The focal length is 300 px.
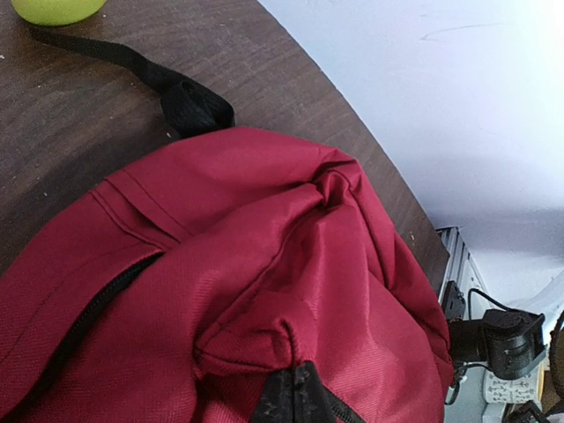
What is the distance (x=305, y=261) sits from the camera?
0.502 feet

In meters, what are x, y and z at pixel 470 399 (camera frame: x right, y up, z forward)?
(0.330, -0.327, 0.404)

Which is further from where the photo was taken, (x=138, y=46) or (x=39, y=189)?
(x=138, y=46)

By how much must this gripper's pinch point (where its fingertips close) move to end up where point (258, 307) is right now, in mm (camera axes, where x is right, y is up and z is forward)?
(-12, 20, 13)

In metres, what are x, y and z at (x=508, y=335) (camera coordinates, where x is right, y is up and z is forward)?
(0.258, -0.135, 0.266)

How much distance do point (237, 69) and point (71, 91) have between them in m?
0.168

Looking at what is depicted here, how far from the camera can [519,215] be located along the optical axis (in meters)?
0.418

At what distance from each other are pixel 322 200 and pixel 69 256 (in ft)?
0.530

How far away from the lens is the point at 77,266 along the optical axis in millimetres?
104

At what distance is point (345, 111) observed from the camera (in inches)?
14.78

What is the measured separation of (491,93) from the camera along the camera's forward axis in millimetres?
327

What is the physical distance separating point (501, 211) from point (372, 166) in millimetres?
278

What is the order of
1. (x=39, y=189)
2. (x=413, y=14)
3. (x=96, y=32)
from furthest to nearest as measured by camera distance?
(x=413, y=14) → (x=96, y=32) → (x=39, y=189)

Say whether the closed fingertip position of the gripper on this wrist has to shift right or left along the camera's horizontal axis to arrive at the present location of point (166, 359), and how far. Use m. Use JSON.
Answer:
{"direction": "left", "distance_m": 0.044}

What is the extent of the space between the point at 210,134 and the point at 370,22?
13.18 inches

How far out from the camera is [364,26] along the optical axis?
1.179 feet

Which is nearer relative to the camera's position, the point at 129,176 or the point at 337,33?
the point at 129,176

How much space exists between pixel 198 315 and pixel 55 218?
0.083m

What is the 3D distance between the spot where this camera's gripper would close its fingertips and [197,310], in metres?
0.042

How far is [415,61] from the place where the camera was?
35.8cm

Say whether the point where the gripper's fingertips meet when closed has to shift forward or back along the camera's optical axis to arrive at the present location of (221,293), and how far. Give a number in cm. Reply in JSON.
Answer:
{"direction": "forward", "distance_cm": 2.4}

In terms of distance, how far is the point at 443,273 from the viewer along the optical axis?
42.8cm

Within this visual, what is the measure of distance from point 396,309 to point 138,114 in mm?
265

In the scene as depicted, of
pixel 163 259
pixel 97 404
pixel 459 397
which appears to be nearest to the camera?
pixel 97 404

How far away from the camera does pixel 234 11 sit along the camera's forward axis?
12.03 inches

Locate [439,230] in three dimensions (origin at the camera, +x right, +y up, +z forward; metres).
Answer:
(0.293, -0.020, 0.529)

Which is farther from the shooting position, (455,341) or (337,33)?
(337,33)
